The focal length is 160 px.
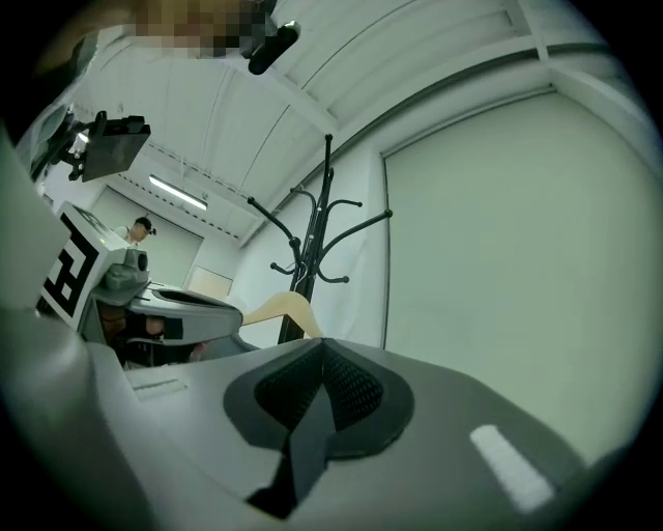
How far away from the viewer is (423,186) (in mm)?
731

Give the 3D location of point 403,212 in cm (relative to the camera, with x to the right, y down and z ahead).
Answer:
(38.9, -28.2, 77.8)

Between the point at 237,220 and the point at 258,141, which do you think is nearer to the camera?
the point at 258,141

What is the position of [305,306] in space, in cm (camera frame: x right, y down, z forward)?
(-5.0, 8.1, 29.4)

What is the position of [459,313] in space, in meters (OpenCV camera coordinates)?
(0.435, 0.167, 0.432)

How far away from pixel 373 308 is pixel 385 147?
47.46 inches

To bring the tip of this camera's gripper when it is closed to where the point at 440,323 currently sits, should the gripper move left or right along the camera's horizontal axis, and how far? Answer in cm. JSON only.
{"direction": "right", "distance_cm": 39.3}

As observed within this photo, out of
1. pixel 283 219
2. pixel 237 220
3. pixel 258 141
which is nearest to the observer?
pixel 258 141

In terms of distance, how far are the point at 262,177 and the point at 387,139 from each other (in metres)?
1.65

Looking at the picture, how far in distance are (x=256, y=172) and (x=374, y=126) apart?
156.3cm

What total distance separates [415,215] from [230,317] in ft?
2.73

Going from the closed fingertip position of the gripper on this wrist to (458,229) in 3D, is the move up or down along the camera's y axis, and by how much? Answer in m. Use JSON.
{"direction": "up", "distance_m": 0.194}

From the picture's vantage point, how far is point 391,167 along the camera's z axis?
0.99 meters

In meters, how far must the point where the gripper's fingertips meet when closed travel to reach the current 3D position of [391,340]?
0.59

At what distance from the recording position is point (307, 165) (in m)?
1.45

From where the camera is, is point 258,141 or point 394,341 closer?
point 394,341

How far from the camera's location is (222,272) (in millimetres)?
3441

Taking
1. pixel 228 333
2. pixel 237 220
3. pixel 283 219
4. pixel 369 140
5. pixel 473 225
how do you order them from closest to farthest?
pixel 228 333 → pixel 473 225 → pixel 369 140 → pixel 283 219 → pixel 237 220

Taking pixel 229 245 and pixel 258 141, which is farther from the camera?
pixel 229 245

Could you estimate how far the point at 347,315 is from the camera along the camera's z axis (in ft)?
1.90

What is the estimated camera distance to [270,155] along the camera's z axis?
5.062ft

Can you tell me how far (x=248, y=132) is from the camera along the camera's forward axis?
1273mm

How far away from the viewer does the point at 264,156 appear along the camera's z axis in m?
1.56

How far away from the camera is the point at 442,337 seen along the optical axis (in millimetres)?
443

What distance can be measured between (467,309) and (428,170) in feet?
2.50

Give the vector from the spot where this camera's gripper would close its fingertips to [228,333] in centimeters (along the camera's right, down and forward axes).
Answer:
(-10.0, 1.9, 3.2)

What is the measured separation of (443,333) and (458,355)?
0.290 feet
